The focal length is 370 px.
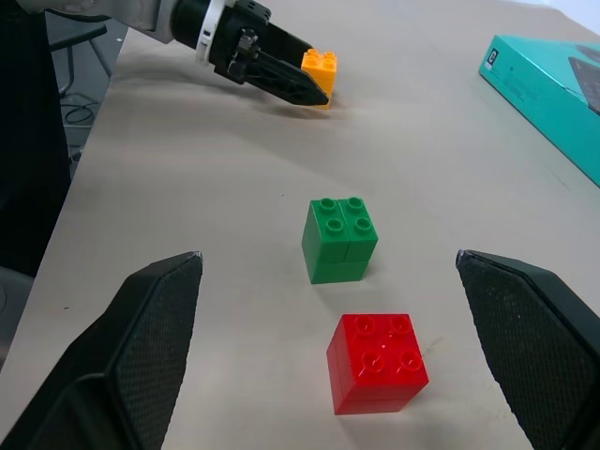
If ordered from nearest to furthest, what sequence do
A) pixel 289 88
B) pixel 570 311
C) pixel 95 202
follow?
pixel 570 311 → pixel 95 202 → pixel 289 88

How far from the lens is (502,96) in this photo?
0.42 m

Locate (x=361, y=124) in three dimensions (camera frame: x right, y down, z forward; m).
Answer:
(0.060, -0.090, 0.334)

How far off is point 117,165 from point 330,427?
0.714 ft

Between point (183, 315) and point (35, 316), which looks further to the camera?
point (35, 316)

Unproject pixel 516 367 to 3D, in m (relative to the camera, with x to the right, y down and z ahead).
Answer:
(0.046, 0.030, 0.076)

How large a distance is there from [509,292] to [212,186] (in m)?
0.21

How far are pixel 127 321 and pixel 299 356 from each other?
133 millimetres

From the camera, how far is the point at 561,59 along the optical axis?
1.281 ft

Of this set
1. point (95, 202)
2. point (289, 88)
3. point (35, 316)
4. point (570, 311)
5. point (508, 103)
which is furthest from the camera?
point (508, 103)

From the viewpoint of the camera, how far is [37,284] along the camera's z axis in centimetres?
19.4

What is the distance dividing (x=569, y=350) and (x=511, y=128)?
37.2 centimetres

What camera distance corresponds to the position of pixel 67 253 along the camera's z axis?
209mm

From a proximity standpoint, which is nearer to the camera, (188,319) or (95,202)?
(188,319)

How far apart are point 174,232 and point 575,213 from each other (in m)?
0.30

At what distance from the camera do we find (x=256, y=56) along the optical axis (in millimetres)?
298

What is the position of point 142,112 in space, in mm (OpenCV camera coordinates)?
(-128, -94, 309)

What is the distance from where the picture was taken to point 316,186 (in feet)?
0.89

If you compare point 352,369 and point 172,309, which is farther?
point 352,369

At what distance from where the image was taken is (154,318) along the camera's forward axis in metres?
0.07

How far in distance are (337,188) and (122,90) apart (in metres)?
0.21

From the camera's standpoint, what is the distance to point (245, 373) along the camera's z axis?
0.17m

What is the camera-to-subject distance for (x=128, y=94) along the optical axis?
0.33 meters
